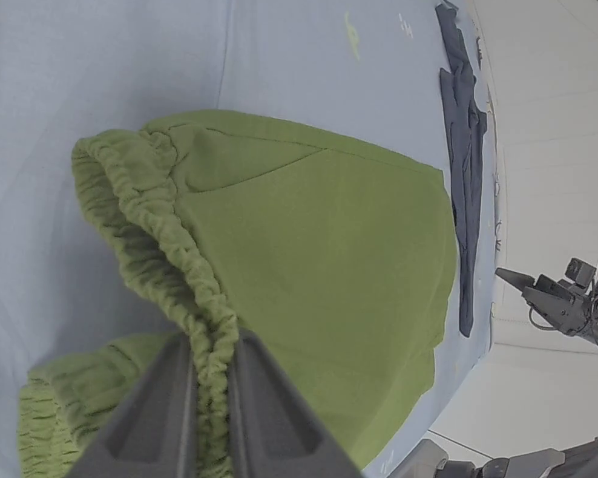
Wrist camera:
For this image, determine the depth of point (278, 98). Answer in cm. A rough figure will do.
Roughly 20 centimetres
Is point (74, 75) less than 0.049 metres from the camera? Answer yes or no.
No
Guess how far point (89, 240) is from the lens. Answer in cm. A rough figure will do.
Roughly 11 centimetres
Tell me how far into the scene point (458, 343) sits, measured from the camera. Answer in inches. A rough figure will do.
Roughly 26 inches
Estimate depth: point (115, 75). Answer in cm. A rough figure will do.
Roughly 11 centimetres
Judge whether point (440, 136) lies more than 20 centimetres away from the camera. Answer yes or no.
Yes
